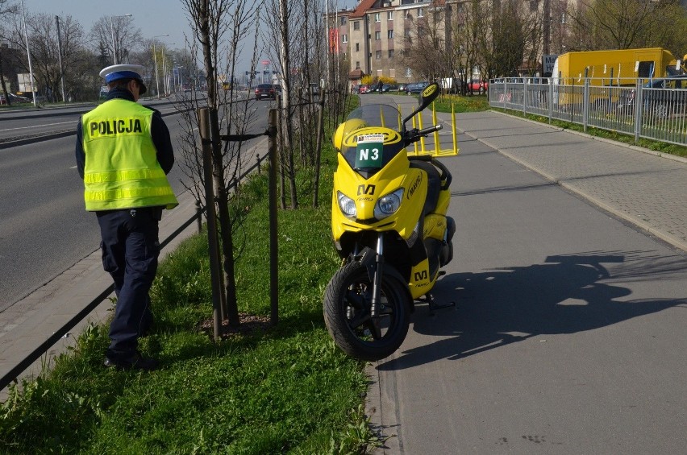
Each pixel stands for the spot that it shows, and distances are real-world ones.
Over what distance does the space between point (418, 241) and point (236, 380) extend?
4.92 feet

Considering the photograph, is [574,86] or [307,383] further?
[574,86]

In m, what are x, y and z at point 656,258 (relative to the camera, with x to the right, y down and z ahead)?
(2.92, 0.29, 7.04)

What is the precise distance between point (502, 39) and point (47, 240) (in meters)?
38.9

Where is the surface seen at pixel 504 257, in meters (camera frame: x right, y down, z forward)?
(1.56, 0.29, 7.35)

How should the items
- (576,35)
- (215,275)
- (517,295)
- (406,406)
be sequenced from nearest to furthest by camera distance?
(406,406), (215,275), (517,295), (576,35)

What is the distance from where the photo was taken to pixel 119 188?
4.60 metres

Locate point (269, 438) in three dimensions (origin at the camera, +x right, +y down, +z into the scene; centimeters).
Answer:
(-36, 102, 366)

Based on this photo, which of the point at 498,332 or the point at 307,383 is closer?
the point at 307,383

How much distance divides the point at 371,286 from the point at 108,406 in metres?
1.69

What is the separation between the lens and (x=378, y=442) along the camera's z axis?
3.65m

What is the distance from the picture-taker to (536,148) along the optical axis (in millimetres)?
17391

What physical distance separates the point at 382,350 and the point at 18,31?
82740 mm

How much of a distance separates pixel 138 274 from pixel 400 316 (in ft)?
5.38

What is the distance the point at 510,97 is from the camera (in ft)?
105

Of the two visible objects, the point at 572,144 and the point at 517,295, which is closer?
the point at 517,295

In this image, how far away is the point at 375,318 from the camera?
4.64 metres

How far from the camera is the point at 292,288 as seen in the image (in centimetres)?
642

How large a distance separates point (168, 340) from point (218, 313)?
405 millimetres

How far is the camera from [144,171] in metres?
4.63

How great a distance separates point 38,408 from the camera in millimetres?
3963

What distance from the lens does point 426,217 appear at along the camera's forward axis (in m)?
5.35

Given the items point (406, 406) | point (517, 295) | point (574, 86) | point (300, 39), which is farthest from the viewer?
point (574, 86)
